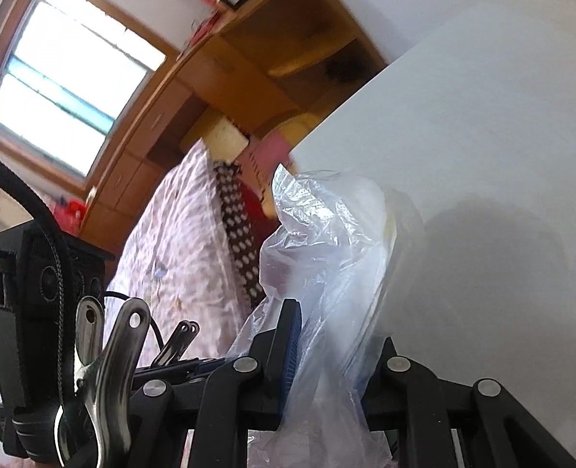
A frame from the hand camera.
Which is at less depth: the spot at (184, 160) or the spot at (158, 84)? The spot at (184, 160)
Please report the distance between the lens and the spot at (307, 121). 1.75 m
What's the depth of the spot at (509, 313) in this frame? 0.11 m
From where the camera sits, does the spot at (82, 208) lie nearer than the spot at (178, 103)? Nope
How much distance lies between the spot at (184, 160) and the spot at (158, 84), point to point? 1.11 m
